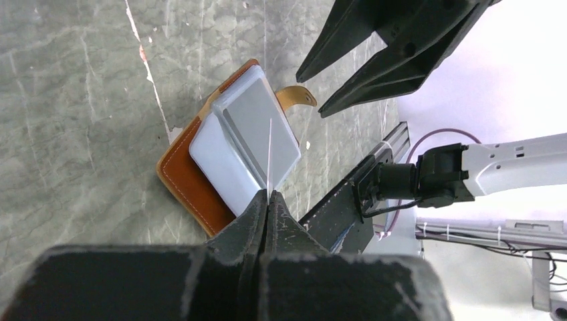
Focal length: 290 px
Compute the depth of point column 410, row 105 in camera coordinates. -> 71.7cm
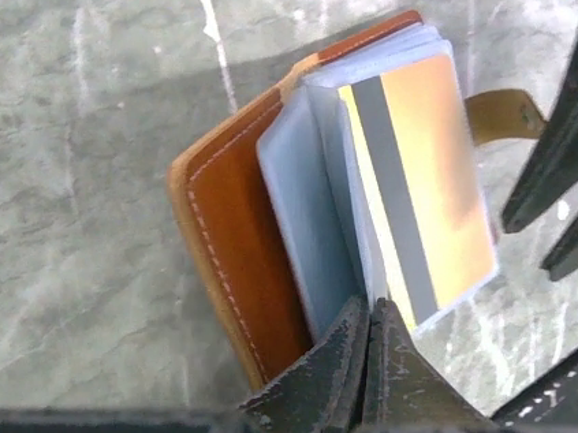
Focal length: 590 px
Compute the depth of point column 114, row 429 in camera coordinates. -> 3.6cm
